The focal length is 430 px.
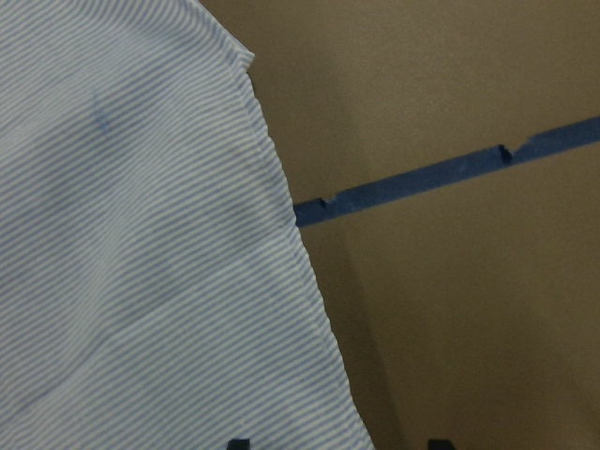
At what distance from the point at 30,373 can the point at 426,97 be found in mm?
183

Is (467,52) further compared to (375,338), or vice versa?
(467,52)

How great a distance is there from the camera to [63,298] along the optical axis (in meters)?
0.159

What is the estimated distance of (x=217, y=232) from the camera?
0.153 metres

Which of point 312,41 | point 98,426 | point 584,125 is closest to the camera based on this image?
point 98,426

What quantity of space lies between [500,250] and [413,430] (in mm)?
72

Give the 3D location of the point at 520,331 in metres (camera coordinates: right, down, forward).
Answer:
(0.078, 0.038, 0.154)

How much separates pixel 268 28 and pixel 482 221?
124 mm

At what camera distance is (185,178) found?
154mm

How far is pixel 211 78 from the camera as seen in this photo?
16.6 cm

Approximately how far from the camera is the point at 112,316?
0.150 metres

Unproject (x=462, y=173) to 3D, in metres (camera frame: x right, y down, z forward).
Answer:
(0.063, -0.019, 0.168)

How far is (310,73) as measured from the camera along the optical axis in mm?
187

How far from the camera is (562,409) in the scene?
0.482ft

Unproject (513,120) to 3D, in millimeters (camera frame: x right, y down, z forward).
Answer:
(83, -41, 170)

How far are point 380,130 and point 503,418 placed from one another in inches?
4.52

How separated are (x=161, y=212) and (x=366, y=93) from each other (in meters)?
0.096

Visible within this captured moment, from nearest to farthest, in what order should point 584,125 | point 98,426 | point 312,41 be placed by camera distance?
point 98,426 → point 584,125 → point 312,41

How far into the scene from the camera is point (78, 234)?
0.162m

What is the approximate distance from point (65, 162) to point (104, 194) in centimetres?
1.8

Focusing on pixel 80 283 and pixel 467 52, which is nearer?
pixel 80 283

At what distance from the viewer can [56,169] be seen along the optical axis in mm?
162

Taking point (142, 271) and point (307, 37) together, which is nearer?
point (142, 271)
